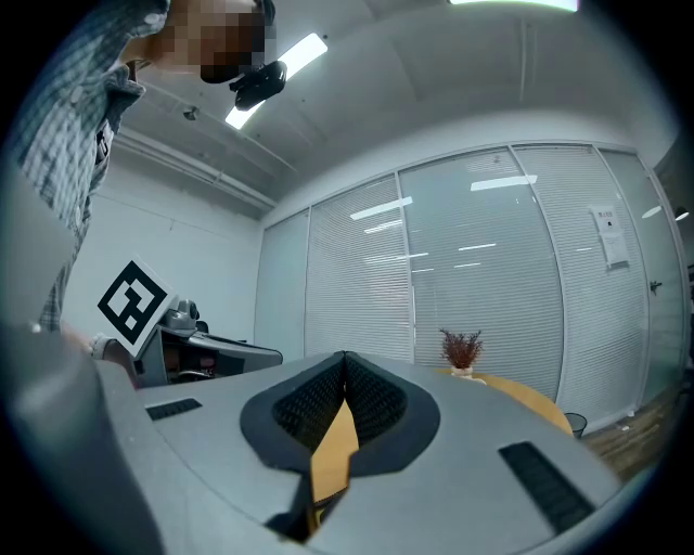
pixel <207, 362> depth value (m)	0.1
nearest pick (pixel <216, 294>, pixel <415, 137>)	pixel <415, 137>
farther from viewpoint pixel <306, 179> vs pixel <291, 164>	pixel <291, 164>
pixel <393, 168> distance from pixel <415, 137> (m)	0.5
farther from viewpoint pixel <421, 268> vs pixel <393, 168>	pixel <393, 168>
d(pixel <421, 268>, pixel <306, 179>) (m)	2.0
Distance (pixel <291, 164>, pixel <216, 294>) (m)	2.4
